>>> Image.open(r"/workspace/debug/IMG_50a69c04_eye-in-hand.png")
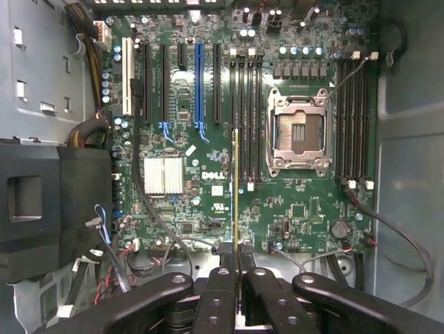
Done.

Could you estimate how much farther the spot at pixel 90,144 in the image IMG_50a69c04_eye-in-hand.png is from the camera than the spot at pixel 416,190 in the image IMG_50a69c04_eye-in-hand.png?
46 mm.

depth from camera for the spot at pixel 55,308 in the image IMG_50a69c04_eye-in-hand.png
246 mm.

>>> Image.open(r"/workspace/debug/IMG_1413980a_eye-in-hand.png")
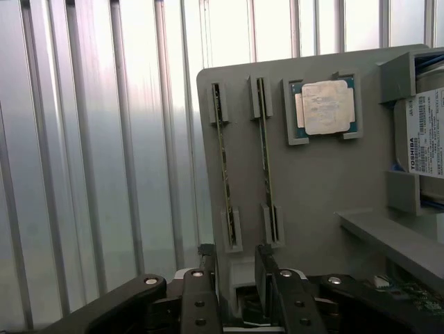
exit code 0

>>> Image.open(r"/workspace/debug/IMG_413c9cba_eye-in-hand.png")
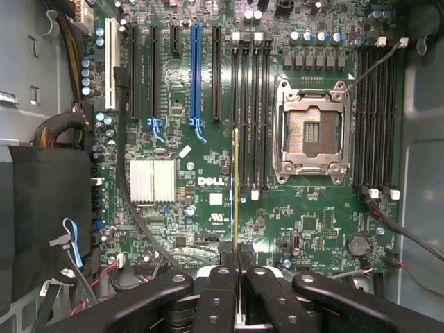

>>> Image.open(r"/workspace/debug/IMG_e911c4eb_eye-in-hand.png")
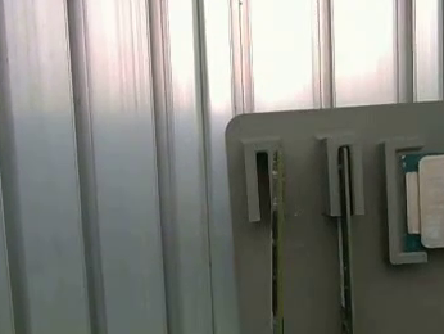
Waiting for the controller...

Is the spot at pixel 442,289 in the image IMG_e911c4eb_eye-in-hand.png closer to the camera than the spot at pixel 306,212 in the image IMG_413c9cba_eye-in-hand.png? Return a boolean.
True

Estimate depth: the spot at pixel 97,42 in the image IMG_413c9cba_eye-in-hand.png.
266 mm.

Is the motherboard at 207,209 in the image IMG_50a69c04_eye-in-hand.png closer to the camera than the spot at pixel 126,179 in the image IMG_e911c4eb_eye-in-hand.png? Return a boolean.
False

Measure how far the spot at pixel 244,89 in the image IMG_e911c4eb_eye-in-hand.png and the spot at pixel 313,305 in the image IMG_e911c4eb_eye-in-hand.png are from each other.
111 mm.

